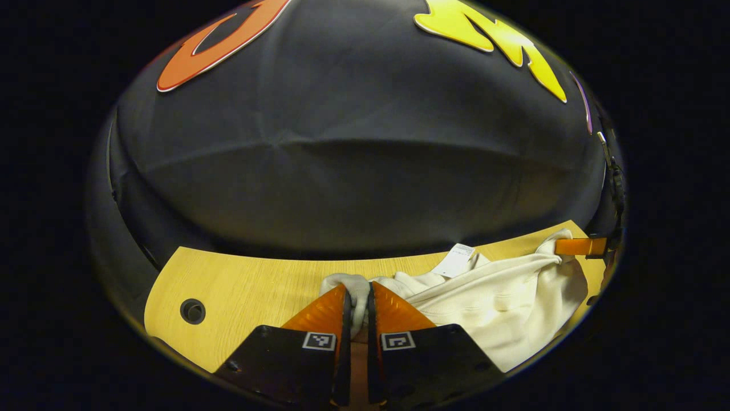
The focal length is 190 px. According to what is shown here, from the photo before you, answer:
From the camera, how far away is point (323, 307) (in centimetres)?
9.9

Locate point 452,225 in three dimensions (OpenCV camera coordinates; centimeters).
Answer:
(12.4, 2.5, 23.2)

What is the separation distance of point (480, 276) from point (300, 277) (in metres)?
0.216

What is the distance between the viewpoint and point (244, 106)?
0.129 meters

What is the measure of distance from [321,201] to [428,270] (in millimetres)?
167

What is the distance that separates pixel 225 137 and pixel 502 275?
36.4 centimetres

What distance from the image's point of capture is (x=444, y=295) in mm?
152

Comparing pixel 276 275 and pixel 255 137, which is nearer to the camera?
pixel 255 137

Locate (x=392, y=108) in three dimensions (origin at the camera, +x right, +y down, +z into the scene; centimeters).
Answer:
(2.7, -10.6, 14.4)

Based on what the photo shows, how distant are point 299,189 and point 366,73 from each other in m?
0.151

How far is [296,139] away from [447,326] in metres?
0.202

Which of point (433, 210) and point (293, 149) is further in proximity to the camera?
point (433, 210)

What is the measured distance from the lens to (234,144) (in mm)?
150

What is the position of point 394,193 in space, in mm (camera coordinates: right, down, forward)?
(34, -19, 196)

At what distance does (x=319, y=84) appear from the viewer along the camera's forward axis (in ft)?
0.419

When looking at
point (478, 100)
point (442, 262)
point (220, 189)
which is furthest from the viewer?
point (442, 262)

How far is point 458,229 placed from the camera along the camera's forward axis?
0.785 ft

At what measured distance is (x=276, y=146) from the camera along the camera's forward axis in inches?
6.23

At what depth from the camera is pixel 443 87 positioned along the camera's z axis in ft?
0.421

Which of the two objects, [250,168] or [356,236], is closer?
[250,168]

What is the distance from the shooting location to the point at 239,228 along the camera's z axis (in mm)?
211

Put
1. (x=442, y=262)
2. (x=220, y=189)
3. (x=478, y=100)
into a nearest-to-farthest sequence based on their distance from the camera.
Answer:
(x=478, y=100)
(x=220, y=189)
(x=442, y=262)

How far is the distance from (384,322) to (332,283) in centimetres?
7.5
